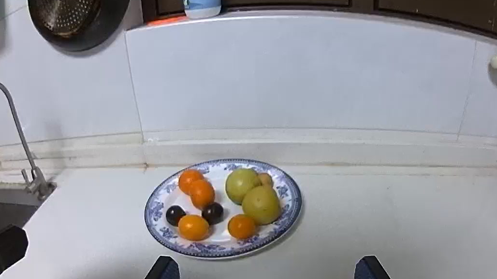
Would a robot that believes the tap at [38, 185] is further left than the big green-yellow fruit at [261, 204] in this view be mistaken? No
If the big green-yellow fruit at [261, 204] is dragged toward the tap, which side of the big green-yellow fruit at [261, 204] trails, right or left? Right
